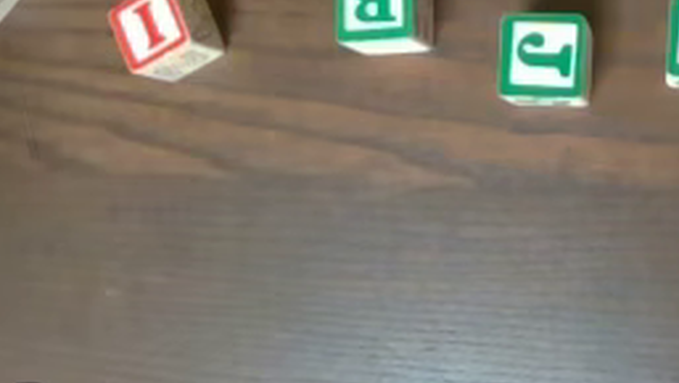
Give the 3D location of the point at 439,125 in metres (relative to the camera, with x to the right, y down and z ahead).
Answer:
(0.041, -0.027, 0.339)

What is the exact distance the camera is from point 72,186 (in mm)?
402

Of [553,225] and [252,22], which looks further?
[252,22]

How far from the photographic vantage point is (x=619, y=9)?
12.31 inches

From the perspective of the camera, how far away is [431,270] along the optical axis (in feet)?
1.116

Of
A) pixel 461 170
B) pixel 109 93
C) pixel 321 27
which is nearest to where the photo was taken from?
pixel 461 170

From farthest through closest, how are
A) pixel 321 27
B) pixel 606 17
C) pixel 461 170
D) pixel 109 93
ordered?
pixel 109 93, pixel 321 27, pixel 461 170, pixel 606 17

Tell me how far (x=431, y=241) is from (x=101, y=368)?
161 millimetres

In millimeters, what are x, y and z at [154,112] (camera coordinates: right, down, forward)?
(-80, -36, 387)

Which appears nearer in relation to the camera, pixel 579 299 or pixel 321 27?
pixel 579 299

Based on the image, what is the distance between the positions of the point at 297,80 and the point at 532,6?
0.102m

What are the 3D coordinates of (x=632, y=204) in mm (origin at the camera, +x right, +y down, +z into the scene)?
(110, 5, 312)

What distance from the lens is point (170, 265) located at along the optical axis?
383mm

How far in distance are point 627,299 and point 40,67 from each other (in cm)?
28.0

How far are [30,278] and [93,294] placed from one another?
0.112 ft

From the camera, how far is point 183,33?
0.347 meters

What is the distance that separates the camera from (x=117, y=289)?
15.46 inches

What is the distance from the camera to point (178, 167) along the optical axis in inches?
15.04

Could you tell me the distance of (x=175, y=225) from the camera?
382mm

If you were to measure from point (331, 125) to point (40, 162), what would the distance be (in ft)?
0.468

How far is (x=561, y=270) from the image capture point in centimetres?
32.1

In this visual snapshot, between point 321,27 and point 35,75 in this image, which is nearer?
point 321,27

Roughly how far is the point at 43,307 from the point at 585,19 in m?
0.271
